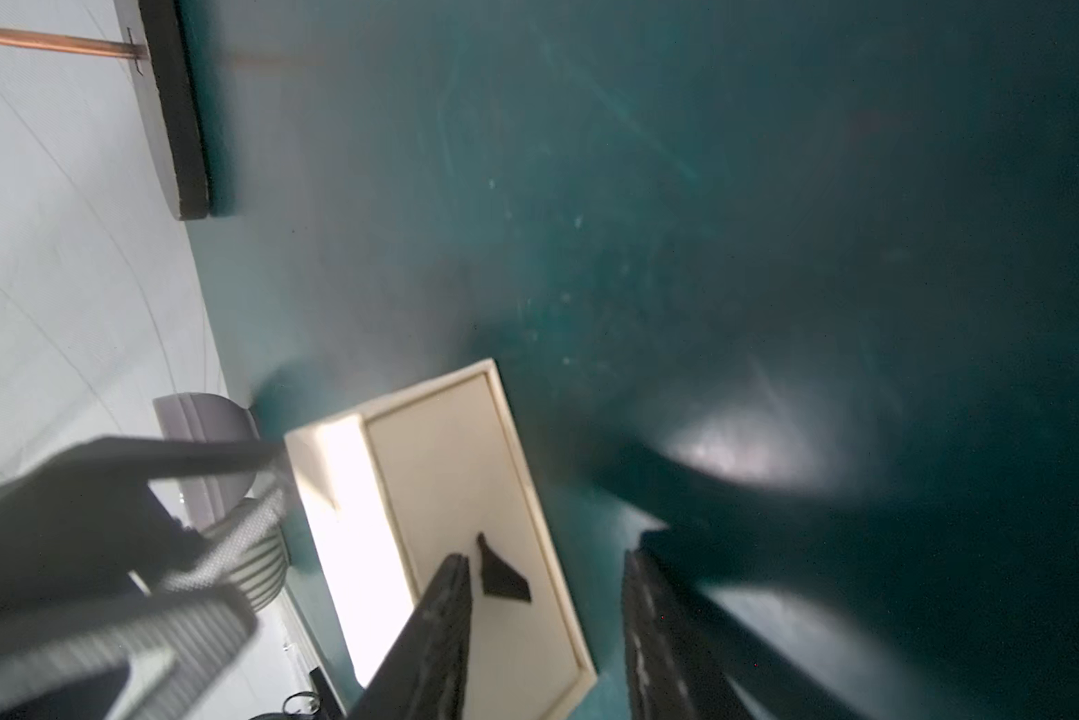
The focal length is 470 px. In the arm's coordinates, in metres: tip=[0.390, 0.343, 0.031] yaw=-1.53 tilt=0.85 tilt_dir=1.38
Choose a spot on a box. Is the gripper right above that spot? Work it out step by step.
Box: pixel (458, 472)
Where the gripper would land: (592, 539)
Gap right in the image ≈ -0.021 m
Gap up in the image ≈ 0.015 m
Image right, in the arm's axes = (cos(yaw), sin(yaw)) = (cos(-1.53), sin(-1.53)) = (0.041, -0.999)
Image up, in the arm's axes = (-sin(yaw), cos(yaw)) = (0.999, 0.041)
Move = gap right × image right + gap up × image up = -0.021 × (0.041, -0.999) + 0.015 × (0.999, 0.041) = (0.014, 0.022) m
New position = tip + move = (0.390, 0.343) + (0.014, 0.022) = (0.404, 0.365) m
Distance to move = √(0.014² + 0.022²) = 0.026 m
Lined up (within 0.02 m)? 0.026 ≥ 0.02, so no
